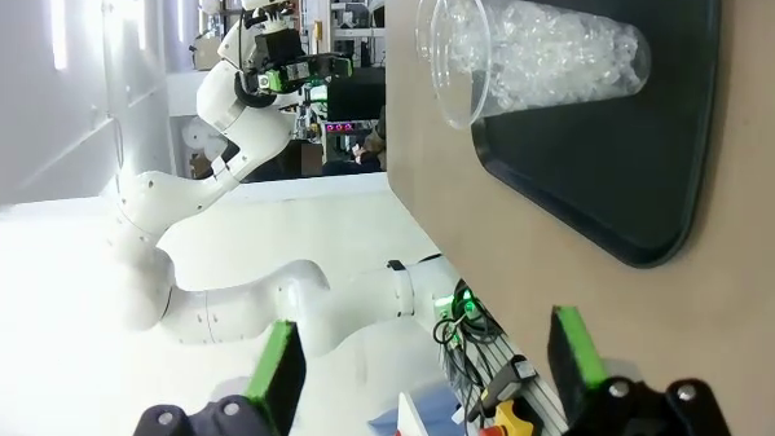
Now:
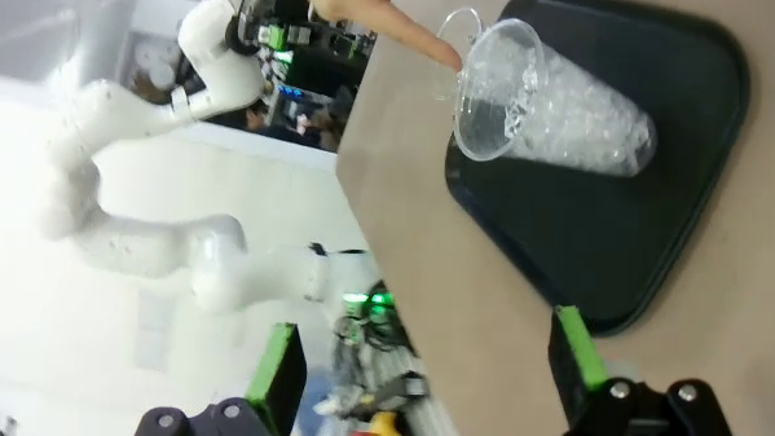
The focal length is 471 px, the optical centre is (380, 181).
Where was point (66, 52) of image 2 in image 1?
[116, 157]
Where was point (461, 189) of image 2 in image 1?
[495, 163]
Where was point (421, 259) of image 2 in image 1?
[487, 245]
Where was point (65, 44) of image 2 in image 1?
[112, 150]
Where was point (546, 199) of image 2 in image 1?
[574, 146]
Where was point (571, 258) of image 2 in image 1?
[612, 196]
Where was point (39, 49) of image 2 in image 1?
[88, 161]
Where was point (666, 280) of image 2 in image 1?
[705, 186]
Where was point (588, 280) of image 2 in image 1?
[633, 212]
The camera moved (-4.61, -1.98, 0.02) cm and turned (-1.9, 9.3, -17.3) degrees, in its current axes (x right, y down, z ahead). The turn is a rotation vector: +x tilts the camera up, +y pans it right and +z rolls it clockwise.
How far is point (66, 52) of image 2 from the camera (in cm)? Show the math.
Match in image 1: (116, 157)
Lens distortion: too large to triangulate
Depth ≈ 360.7 cm
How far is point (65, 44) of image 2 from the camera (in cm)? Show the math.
Match in image 1: (112, 150)
Lens distortion: too large to triangulate
Depth ≈ 355.5 cm
